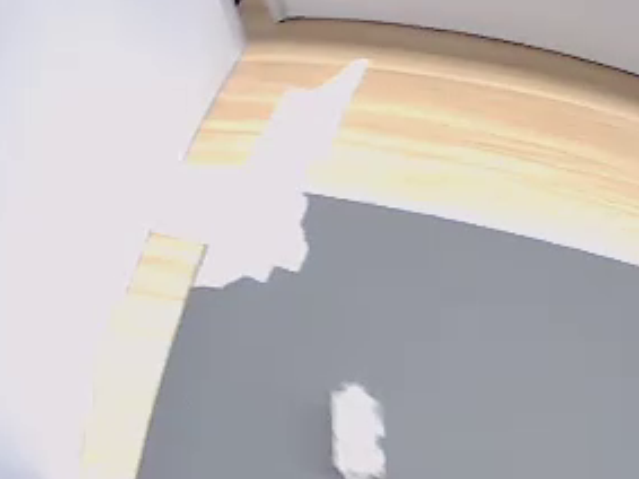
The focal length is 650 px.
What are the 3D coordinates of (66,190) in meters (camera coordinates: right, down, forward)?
(-0.096, -0.024, 0.206)

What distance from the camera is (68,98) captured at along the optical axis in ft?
0.632

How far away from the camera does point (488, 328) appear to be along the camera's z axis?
0.215m

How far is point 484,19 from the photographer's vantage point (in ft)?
0.868

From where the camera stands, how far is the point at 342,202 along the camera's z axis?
0.251 m

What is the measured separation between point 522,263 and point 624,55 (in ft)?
0.377

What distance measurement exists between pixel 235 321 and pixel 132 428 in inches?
2.38

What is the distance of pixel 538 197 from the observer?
23.4cm

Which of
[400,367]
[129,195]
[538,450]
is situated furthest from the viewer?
[129,195]

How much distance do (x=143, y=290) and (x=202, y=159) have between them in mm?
65

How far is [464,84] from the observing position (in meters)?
0.268

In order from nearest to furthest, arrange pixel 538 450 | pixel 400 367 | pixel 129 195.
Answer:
pixel 538 450, pixel 400 367, pixel 129 195

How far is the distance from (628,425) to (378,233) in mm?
114

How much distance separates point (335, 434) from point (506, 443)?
58 millimetres

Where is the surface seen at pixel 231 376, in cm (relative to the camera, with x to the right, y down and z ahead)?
(-3.3, 4.9, 22.9)

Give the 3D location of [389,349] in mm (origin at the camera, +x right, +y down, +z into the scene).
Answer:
(24, 38, 220)

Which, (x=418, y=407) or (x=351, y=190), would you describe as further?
(x=351, y=190)

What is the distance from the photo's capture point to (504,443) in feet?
0.643

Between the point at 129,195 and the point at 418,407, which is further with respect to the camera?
the point at 129,195

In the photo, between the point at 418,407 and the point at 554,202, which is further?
the point at 554,202

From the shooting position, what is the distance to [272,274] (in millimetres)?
244

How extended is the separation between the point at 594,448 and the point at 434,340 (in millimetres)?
66

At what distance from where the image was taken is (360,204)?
0.249 m
